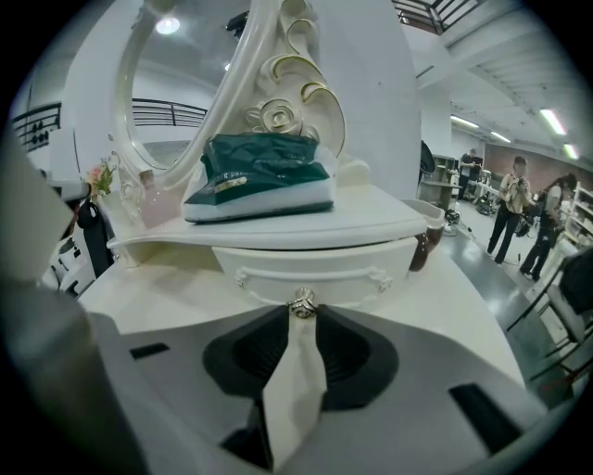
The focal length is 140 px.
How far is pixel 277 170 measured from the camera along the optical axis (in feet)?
0.36

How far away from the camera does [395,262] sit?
107 millimetres

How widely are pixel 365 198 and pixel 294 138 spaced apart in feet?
0.34

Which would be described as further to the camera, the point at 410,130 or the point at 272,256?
the point at 410,130

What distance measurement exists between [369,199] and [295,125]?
0.421 feet

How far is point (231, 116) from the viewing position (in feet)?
0.51

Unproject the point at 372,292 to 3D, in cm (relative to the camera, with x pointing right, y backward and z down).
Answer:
(6.4, -11.2, 5.1)

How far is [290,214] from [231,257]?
0.211 ft

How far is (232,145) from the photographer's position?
0.393 ft

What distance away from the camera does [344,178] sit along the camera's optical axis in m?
0.19

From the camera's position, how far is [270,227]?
106mm

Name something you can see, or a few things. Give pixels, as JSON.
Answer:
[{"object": "round silver knob", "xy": [303, 303]}]

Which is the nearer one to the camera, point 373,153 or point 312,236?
point 312,236

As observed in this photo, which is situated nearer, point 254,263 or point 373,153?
point 254,263

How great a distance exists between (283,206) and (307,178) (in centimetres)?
2.9

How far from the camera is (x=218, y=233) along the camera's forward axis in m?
0.11

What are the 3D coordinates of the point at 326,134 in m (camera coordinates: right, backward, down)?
(0.035, -0.159, -0.133)

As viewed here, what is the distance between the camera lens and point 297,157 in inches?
5.21
